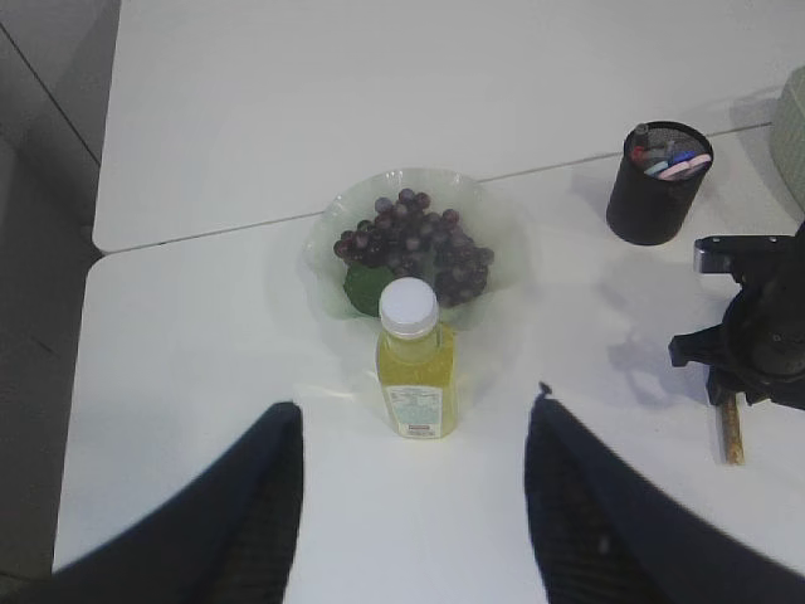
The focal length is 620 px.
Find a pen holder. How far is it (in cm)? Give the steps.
Position in the image: (647, 210)
Opposite edges: (621, 165), (691, 200)
Size in pixels = √((691 - 621)² + (200 - 165)²) = 78 px
Real size ≈ 7.8 cm
Depth = focal length · real size / size in pixels = 620 · 7.8 / 78 = 62.0 cm
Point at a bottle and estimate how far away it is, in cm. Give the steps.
Position in the image: (415, 345)
Opposite edges: (376, 360), (453, 357)
Size in pixels = √((453 - 376)² + (360 - 357)²) = 77 px
Real size ≈ 5.9 cm
Depth = focal length · real size / size in pixels = 620 · 5.9 / 77 = 47.5 cm
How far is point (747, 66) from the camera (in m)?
0.800
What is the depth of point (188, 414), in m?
0.611
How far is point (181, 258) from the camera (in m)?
0.717
